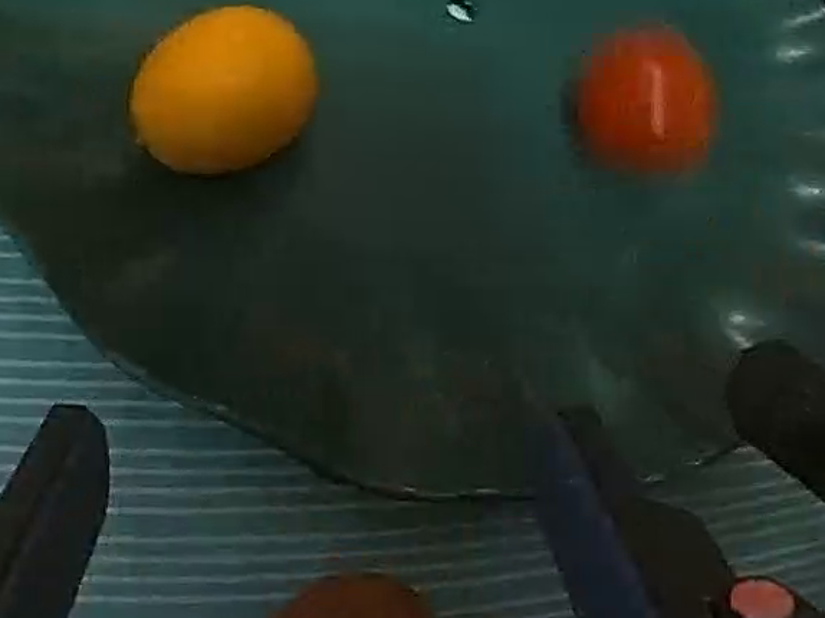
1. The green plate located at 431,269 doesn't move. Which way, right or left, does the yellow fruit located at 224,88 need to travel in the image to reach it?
right
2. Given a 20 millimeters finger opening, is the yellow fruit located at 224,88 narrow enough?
No.
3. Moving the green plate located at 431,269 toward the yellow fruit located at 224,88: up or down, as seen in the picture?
up
